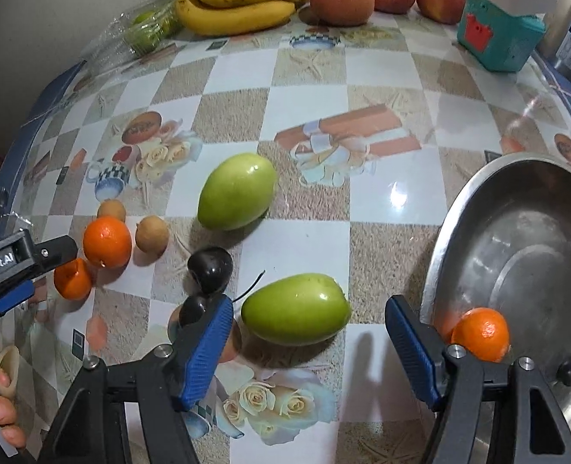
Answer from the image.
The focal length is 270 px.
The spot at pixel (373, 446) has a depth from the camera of 11 cm.
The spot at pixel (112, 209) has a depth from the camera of 18 cm.
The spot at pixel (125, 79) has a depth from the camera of 27 cm.
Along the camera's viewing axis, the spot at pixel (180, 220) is 18 cm out.
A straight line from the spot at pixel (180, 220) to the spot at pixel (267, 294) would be 10 cm long.
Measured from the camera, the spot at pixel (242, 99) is 21 cm away.
